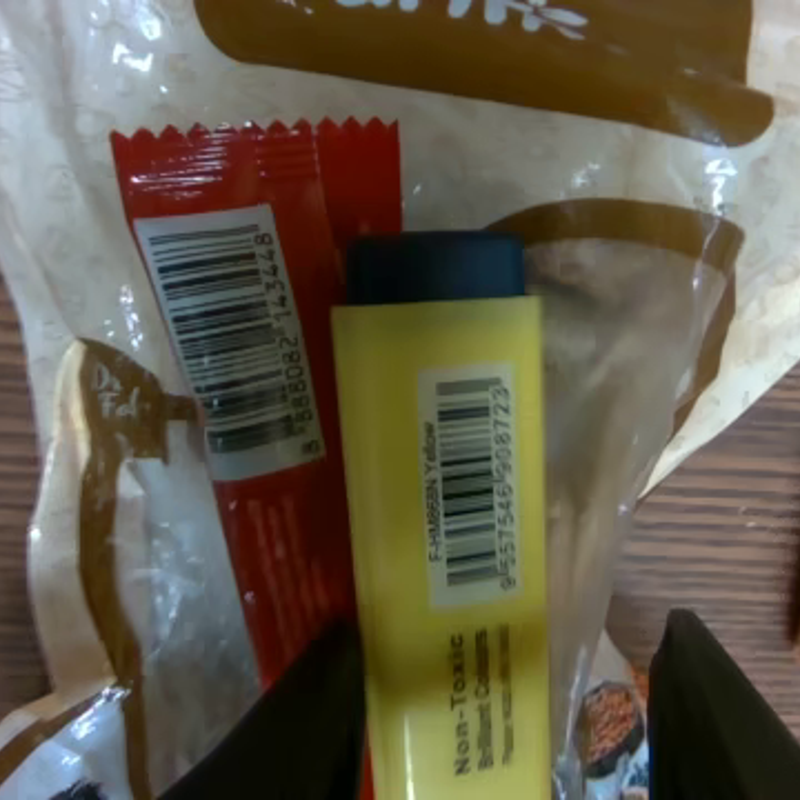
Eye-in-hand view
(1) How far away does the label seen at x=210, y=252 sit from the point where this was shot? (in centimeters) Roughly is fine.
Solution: approx. 9 cm
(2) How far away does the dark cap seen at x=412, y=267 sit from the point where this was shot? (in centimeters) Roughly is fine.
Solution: approx. 8 cm
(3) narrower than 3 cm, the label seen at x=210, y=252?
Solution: yep
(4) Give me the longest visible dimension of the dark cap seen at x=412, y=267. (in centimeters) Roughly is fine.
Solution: approx. 2 cm
